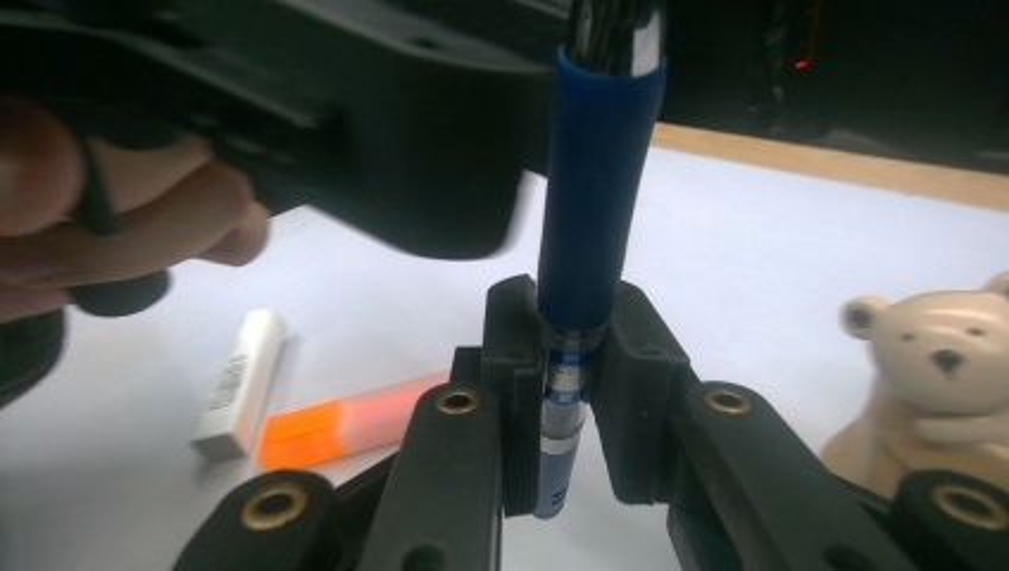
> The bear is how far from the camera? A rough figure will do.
about 10 centimeters
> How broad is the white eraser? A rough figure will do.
about 2 centimeters
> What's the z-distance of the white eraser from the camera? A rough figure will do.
about 25 centimeters
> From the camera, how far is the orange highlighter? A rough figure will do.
about 22 centimeters
